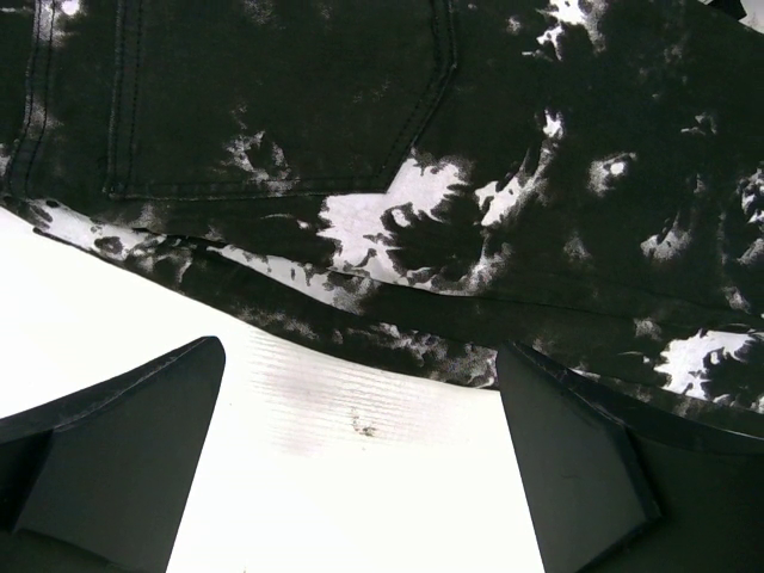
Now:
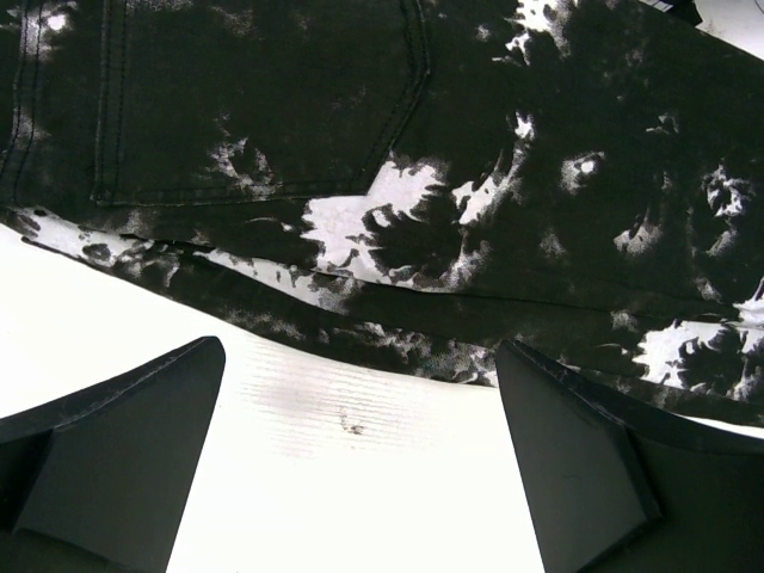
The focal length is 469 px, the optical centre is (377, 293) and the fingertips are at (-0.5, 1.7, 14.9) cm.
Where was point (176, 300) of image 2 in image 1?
[187, 295]
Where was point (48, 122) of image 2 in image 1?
[61, 111]
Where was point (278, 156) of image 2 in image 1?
[296, 151]
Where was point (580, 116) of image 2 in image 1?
[612, 115]
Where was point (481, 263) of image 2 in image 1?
[502, 267]
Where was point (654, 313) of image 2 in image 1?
[679, 322]
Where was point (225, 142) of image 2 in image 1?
[241, 135]
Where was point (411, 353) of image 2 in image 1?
[426, 356]
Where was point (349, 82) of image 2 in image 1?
[371, 75]
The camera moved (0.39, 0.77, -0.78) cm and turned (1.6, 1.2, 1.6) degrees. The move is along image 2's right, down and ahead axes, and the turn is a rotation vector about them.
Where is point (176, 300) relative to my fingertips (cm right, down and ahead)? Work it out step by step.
Same point in image 1: (187, 295)
Lens distortion: small
Without the rotation = (187, 295) rotated by (-1.6, -1.2, -1.6) degrees = (176, 314)
Disparity in y = 314 − 300 = 14 px
Pixels from centre = 314 − 293 = 21 px
Depth = (focal length × move down − pixels from centre × move ahead) ÷ disparity = (469 × 0.77 − 21 × (-0.78)) ÷ 14 = (361.13 − (-16.38)) ÷ 14 = 377.51 ÷ 14 = 27.0 cm
Right of the camera = (x − centre x) × depth ÷ focal length = (176 − 377) × 27.0 ÷ 469 = -11.6 cm
Down from the camera = (y − centre y) × depth ÷ focal length = (300 − 293) × 27.0 ÷ 469 = 0.4 cm
From the fingertips = (right, down, depth) − fingertips = (-11.6, 0.4, 27.0) − (-0.5, 1.7, 14.9) = (-11.1, -1.3, 12.1) cm
Would closing now pinch that exact spot? no
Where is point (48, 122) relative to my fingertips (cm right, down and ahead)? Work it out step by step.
Same point in image 1: (61, 111)
Lens distortion: small
Without the rotation = (61, 111) rotated by (-1.6, -1.2, -1.6) degrees = (45, 132)
Disparity in y = 132 − 122 = 10 px
Pixels from centre = 132 − 293 = -161 px
Depth = (focal length × move down − pixels from centre × move ahead) ÷ disparity = (469 × 0.77 − (-161) × (-0.78)) ÷ 10 = (361.13 − 125.58) ÷ 10 = 235.55 ÷ 10 = 23.6 cm
Right of the camera ≈ -16.9 cm
Down from the camera ≈ -8.7 cm
From the fingertips = (right, down, depth) − fingertips = (-16.9, -8.7, 23.6) − (-0.5, 1.7, 14.9) = (-16.4, -10.4, 8.7) cm
Would closing now pinch that exact spot? no
